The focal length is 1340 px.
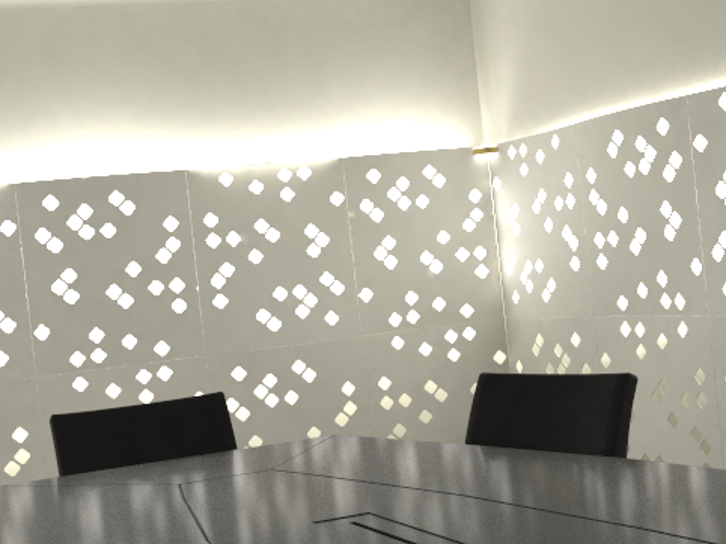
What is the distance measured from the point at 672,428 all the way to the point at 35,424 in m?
2.05

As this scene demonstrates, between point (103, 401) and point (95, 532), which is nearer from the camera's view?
point (95, 532)

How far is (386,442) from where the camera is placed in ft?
8.86

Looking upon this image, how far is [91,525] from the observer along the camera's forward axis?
207 centimetres

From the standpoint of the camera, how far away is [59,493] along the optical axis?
7.98 feet

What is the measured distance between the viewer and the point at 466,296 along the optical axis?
5.06 meters

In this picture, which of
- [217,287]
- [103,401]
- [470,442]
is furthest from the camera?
[217,287]

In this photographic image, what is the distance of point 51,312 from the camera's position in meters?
4.42

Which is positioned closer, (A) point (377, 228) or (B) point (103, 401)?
(B) point (103, 401)

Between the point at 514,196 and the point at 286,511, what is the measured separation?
3.08 metres

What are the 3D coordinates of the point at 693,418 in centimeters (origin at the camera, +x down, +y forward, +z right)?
(44, 413, 100)

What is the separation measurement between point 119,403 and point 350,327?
2.91 ft

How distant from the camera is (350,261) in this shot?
191 inches

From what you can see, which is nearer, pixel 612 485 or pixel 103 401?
pixel 612 485

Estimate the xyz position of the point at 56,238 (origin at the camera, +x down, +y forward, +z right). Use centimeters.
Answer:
(-12, 457, -106)

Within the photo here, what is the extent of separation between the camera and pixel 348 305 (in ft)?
15.9

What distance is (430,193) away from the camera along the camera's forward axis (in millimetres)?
4990

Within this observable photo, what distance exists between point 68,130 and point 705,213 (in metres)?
2.14

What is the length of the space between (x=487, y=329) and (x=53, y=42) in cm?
191

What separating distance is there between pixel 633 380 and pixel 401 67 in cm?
273

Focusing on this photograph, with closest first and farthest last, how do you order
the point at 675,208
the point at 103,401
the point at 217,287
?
the point at 675,208, the point at 103,401, the point at 217,287

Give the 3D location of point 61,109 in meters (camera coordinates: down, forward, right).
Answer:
(-0.57, 4.60, -1.05)

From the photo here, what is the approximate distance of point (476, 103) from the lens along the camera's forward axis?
5.25 metres
